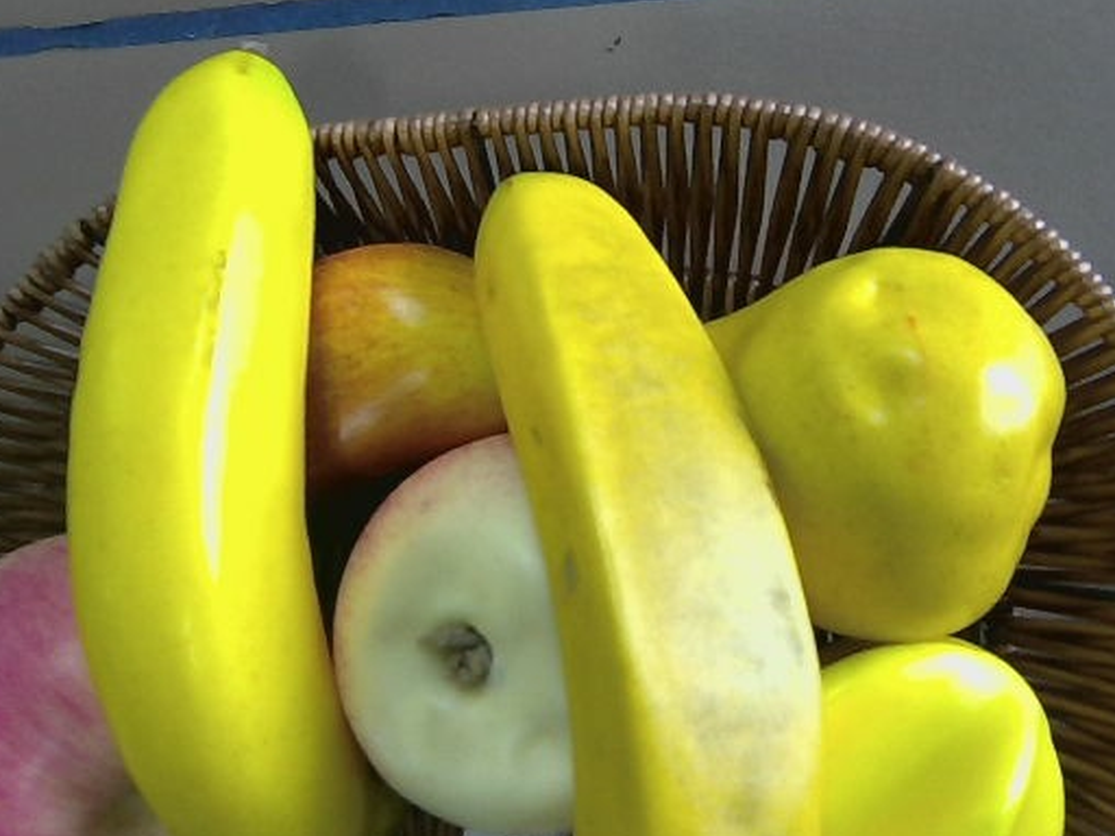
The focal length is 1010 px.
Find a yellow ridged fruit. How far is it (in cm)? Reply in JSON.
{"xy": [691, 665], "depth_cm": 15.5}
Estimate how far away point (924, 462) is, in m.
0.173
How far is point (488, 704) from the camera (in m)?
0.183
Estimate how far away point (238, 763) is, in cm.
17.6
